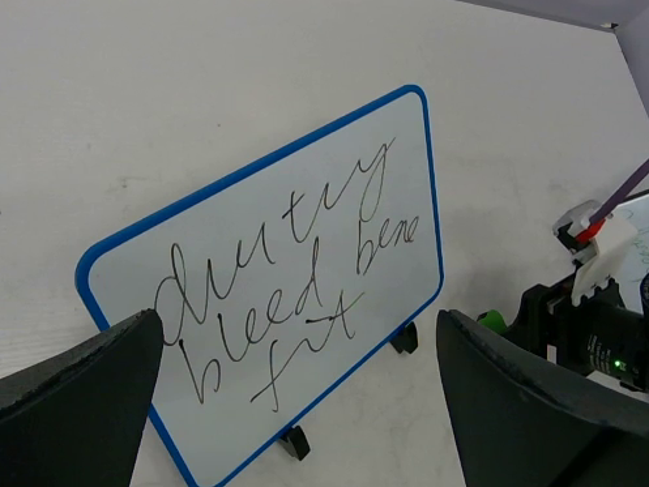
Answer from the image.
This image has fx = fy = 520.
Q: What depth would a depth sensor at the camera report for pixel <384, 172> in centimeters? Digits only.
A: 40.5
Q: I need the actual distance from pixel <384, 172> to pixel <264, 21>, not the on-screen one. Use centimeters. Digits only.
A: 26.8
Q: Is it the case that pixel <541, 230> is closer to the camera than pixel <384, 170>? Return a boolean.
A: False
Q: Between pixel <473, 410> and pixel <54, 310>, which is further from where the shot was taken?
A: pixel <54, 310>
